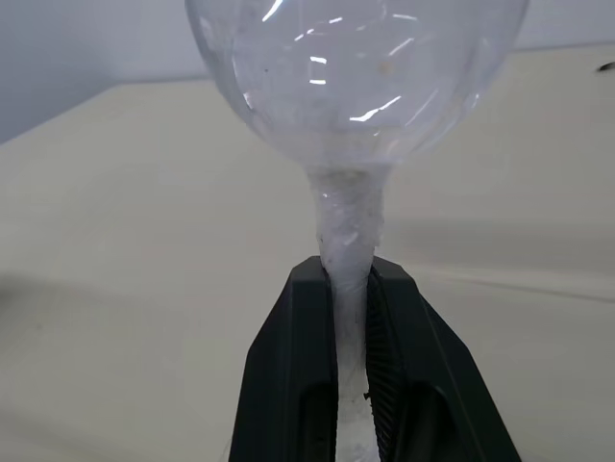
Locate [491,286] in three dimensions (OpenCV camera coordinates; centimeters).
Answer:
(10.3, 3.1, 20.6)

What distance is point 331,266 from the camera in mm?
80

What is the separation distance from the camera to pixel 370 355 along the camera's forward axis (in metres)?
0.075

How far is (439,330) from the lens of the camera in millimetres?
67

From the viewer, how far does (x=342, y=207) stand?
0.080 metres

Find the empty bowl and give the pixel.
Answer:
(355, 67)

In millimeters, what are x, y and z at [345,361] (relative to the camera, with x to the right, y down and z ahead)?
(9, 29, 83)

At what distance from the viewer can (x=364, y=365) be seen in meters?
0.084

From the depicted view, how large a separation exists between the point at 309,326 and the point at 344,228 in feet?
0.078

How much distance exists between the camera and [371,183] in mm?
84

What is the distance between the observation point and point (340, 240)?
0.079 metres

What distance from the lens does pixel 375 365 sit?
0.237ft

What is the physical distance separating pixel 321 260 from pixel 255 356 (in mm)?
27

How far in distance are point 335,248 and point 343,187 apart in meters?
0.013

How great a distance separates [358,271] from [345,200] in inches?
0.60
